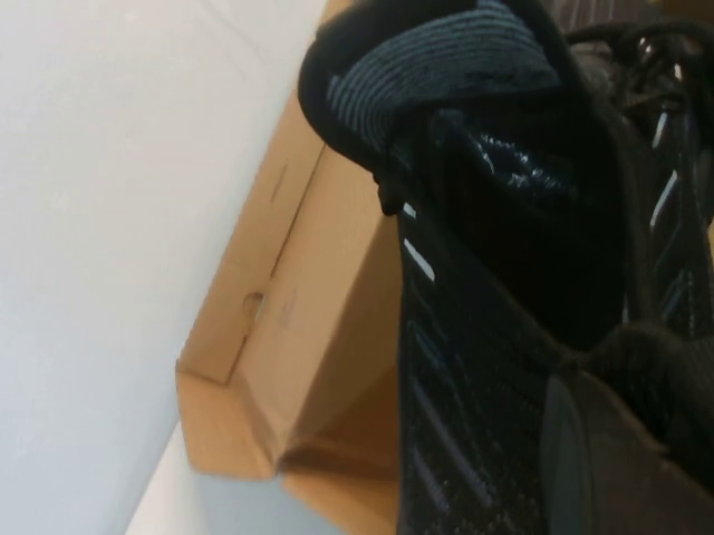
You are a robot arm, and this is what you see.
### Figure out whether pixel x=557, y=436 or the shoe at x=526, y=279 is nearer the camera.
Pixel x=557, y=436.

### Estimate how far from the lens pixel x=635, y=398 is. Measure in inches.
~4.0 in.

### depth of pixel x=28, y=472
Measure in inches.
~19.1 in.

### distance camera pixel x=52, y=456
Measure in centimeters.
~49.7 cm.

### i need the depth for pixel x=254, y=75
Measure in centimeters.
~51.8 cm.

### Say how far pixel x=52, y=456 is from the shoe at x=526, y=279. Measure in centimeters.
~44.0 cm.

